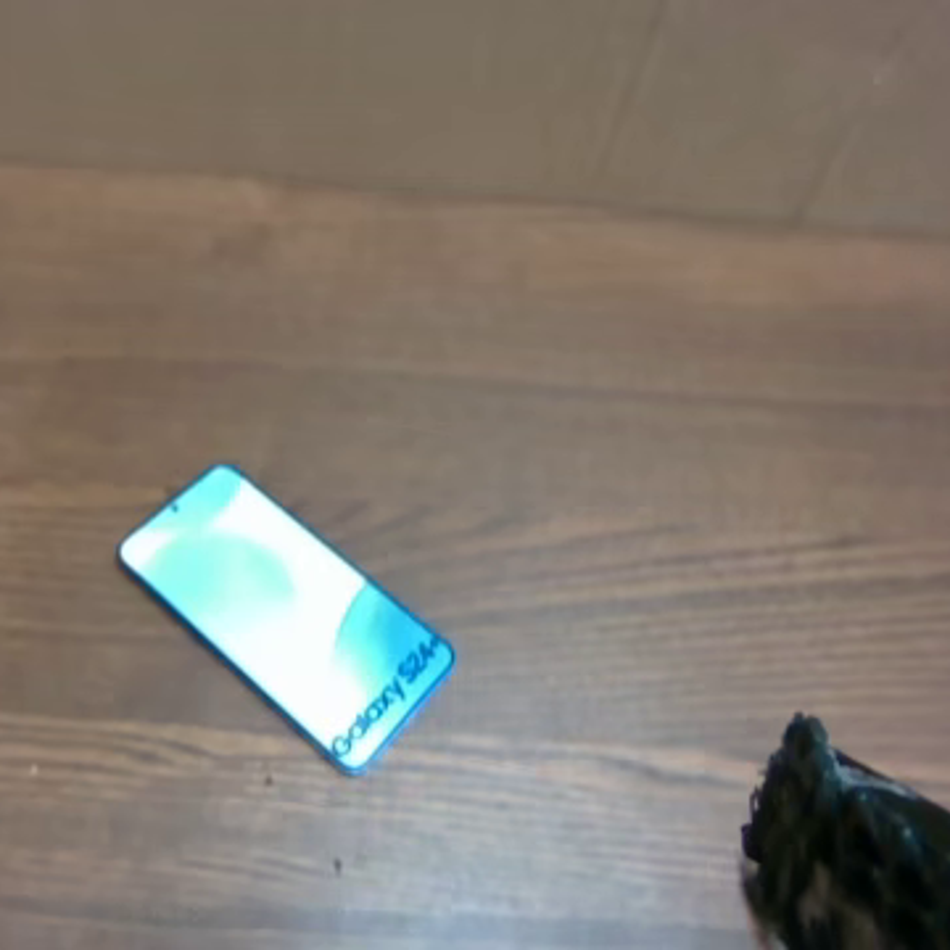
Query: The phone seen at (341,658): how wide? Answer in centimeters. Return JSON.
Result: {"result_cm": 7.2}
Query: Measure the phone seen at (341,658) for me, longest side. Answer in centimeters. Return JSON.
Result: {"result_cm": 15.9}
